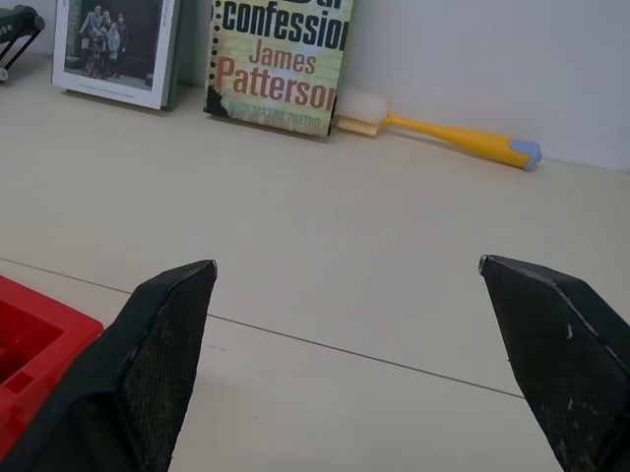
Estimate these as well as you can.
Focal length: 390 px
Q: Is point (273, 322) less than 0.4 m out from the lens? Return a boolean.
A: true
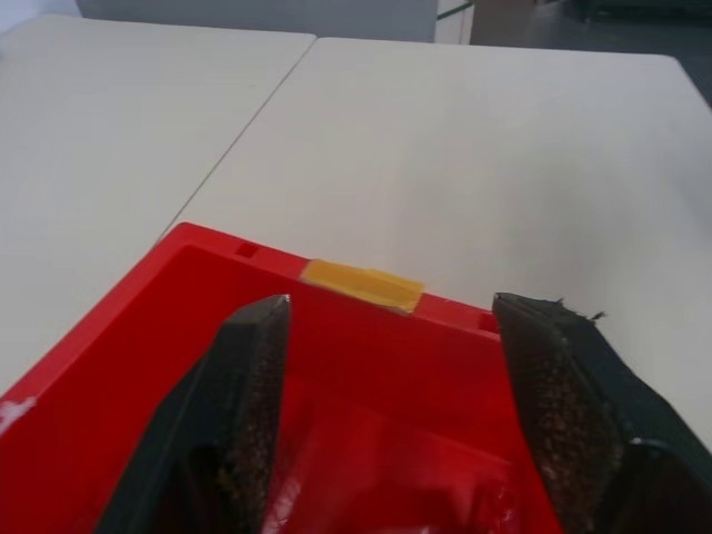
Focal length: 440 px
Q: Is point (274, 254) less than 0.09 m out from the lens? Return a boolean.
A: false
